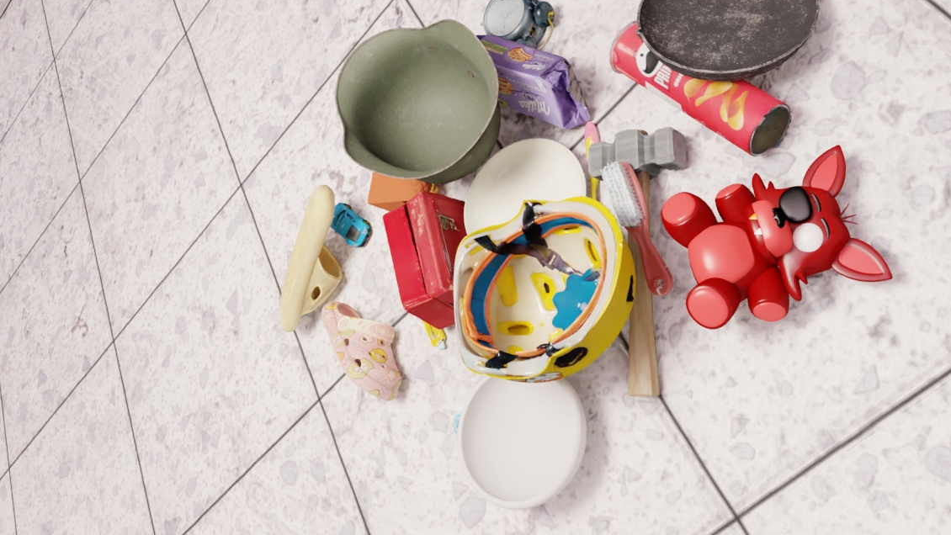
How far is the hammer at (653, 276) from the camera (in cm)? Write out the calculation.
Edges: (636, 129), (636, 397)
Real span across the line of sight ≈ 32.5 cm
Span in pixels = 397 − 129 = 268 px
Focal length ≈ 770 px
Depth = focal length × real span ÷ span in pixels = 770 × 32.5 ÷ 268 = 93.4 cm
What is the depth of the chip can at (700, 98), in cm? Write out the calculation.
Edges: (614, 41), (782, 137)
Real span across the line of sight ≈ 23.1 cm
Span in pixels = √((782 − 614)² + (137 − 41)²) = 193 px
Depth = focal length × real span ÷ span in pixels = 770 × 23.1 ÷ 193 = 92.2 cm
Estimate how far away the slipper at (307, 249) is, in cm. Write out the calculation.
Edges: (327, 185), (291, 332)
Real span across the line of sight ≈ 24.6 cm
Span in pixels = √((327 − 291)² + (332 − 185)²) = 151 px
Depth = focal length × real span ÷ span in pixels = 770 × 24.6 ÷ 151 = 125.4 cm
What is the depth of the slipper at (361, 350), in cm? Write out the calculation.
Edges: (347, 304), (384, 400)
Real span across the line of sight ≈ 15.3 cm
Span in pixels = √((384 − 347)² + (400 − 304)²) = 103 px
Depth = focal length × real span ÷ span in pixels = 770 × 15.3 ÷ 103 = 114.4 cm
